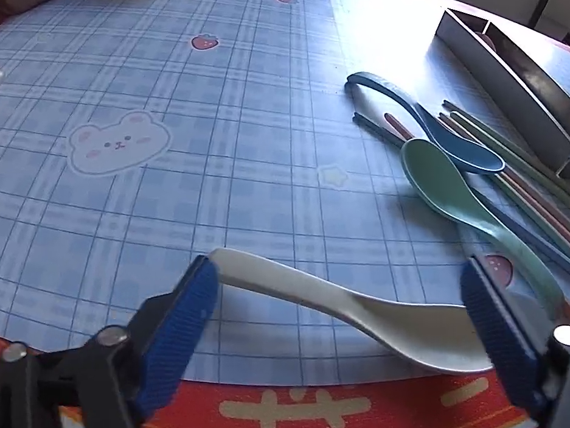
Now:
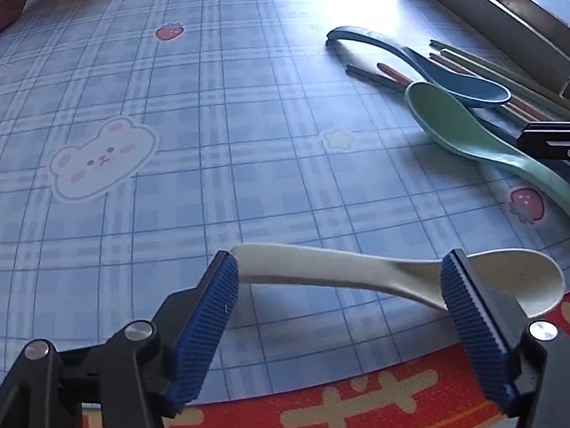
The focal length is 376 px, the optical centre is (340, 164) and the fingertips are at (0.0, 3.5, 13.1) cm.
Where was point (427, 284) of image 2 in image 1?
[380, 321]
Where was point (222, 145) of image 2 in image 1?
[228, 158]
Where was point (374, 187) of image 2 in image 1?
[355, 225]
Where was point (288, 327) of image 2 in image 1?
[247, 328]
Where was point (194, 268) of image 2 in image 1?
[178, 258]
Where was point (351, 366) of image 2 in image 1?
[294, 376]
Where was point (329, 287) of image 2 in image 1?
[292, 303]
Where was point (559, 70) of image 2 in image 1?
[560, 150]
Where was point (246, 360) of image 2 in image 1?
[202, 348]
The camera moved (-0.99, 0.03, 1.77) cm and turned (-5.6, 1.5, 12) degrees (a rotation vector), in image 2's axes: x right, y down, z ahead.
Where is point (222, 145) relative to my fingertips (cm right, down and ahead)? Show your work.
Match in image 1: (228, 158)
Lens distortion: small
With the camera's turn undone = (228, 158) rotated by (5.6, -1.5, -12) degrees = (214, 146)
Shift in x = 214 − 222 = -8 px, too small to triangulate
Estimated depth ≈ 19.8 cm
Right of the camera ≈ -6.4 cm
Down from the camera ≈ -1.0 cm
Offset = (right, down, depth) − fingertips = (-6.4, -1.0, 19.8) − (0.0, 3.5, 13.1) = (-6.4, -4.5, 6.7) cm
Is that point where the fingertips would close? no
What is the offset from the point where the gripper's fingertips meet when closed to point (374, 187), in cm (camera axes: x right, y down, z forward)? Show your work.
Match in image 1: (355, 225)
Lens distortion: small
With the camera's turn undone = (355, 225) rotated by (5.6, -1.5, -12) degrees = (354, 185)
Shift in x = 354 − 374 = -20 px
Pixels from centre = 354 − 340 = 14 px
Depth = (focal length × move right − pixels from centre × move ahead) ÷ shift = (376 × (-0.99) − 14 × 1.77) ÷ (-20) = (-372.24 − 24.78) ÷ (-20) = -397.02 ÷ (-20) = 19.9 cm
Right of the camera = (x − centre x) × depth ÷ focal length = (374 − 340) × 19.9 ÷ 376 = 1.8 cm
Down from the camera = (y − centre y) × depth ÷ focal length = (187 − 164) × 19.9 ÷ 376 = 1.2 cm
Offset = (right, down, depth) − fingertips = (1.8, 1.2, 19.9) − (0.0, 3.5, 13.1) = (1.8, -2.3, 6.8) cm
Is that point where the fingertips would close? no
